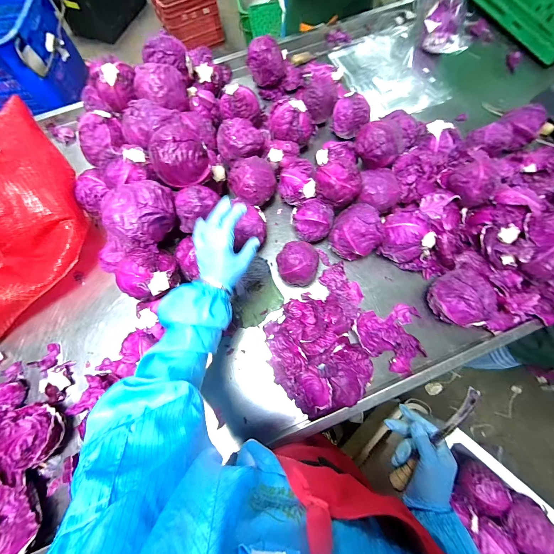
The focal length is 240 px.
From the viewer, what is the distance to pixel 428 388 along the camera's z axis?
119.5cm

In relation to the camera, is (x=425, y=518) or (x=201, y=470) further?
(x=425, y=518)

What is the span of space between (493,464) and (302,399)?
608 millimetres

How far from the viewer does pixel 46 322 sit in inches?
23.50

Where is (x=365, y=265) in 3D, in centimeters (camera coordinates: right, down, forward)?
(22.2, -3.0, 61.5)

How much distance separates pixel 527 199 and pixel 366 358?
1.597 ft

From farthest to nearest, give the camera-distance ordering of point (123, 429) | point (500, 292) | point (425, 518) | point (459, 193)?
1. point (459, 193)
2. point (500, 292)
3. point (425, 518)
4. point (123, 429)

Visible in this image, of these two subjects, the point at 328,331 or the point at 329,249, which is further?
the point at 329,249

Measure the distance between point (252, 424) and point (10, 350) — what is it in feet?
1.97

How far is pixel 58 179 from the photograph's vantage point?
57.3cm

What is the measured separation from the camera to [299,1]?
2.800ft

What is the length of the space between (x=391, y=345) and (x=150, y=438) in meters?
0.48

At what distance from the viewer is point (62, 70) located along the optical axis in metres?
0.92

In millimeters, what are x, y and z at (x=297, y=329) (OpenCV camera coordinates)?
(44, 114, 530)

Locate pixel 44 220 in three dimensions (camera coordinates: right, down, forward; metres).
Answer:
(-0.516, -0.126, 0.544)

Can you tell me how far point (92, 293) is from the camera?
0.63m

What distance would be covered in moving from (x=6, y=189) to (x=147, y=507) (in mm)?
672

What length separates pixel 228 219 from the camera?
0.41 meters

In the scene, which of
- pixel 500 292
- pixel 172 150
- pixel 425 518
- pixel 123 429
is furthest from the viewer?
pixel 500 292

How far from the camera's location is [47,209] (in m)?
0.54

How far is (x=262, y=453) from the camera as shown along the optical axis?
0.27m

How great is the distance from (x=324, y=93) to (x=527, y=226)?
579 millimetres
